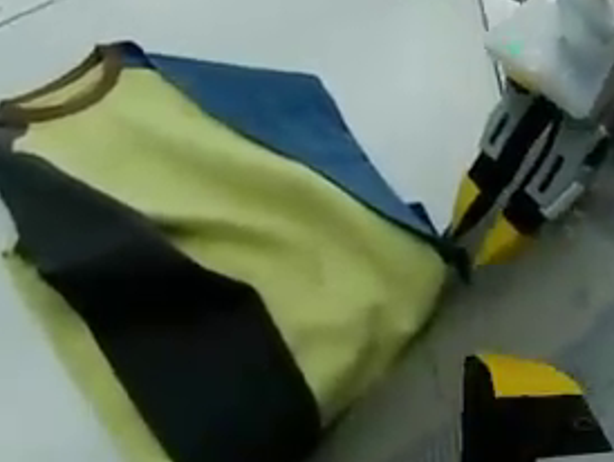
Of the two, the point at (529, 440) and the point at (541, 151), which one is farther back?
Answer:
the point at (541, 151)
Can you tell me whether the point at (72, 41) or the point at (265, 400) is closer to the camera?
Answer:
the point at (265, 400)
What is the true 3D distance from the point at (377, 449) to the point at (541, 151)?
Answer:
around 21.1cm
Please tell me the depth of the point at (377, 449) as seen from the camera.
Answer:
around 27.7cm
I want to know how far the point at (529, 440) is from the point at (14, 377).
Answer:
around 28.3cm
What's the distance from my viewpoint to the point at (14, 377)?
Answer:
around 24.8cm
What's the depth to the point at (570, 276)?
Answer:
around 37.4cm
